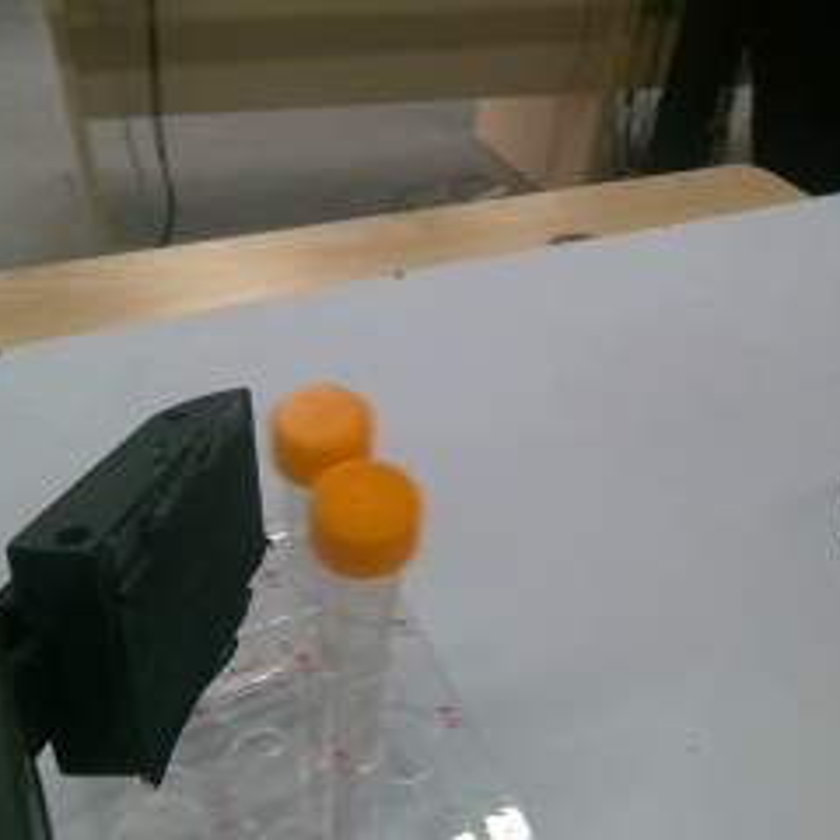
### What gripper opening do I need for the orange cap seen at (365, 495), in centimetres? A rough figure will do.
2

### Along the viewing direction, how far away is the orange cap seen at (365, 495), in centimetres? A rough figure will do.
14

